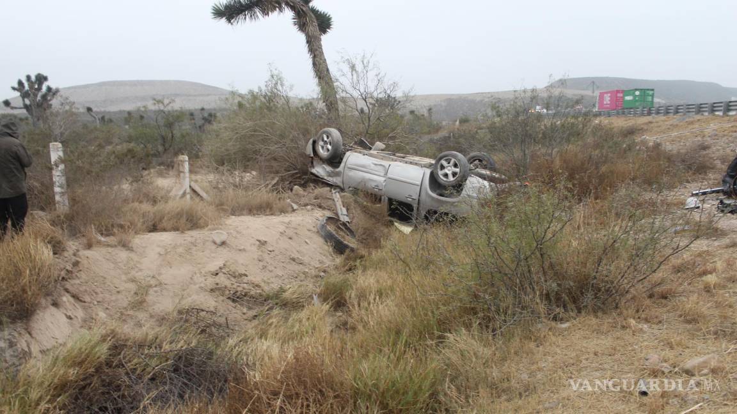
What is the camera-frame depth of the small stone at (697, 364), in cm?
316.0
